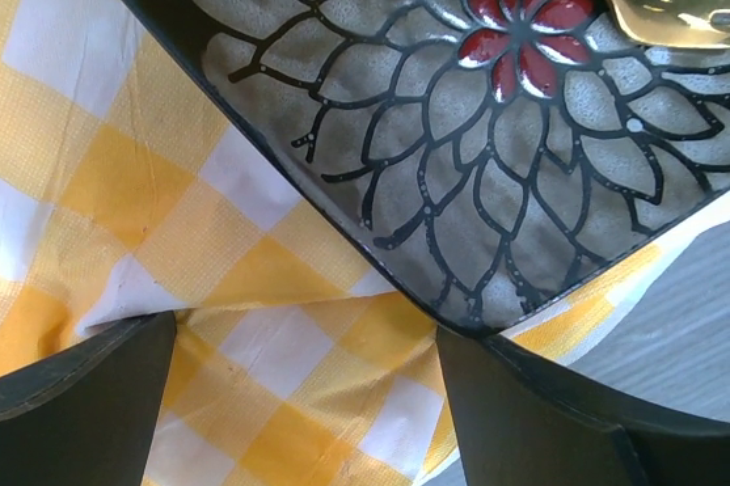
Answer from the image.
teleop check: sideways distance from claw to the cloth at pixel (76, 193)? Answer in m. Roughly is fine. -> Something like 0.06m left.
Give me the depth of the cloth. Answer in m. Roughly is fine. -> It's 0.13m away.
